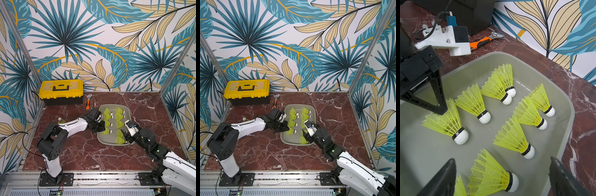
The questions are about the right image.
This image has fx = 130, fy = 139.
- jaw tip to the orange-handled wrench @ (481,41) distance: 0.44 metres
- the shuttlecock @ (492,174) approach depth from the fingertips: 0.06 metres
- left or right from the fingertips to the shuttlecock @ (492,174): left
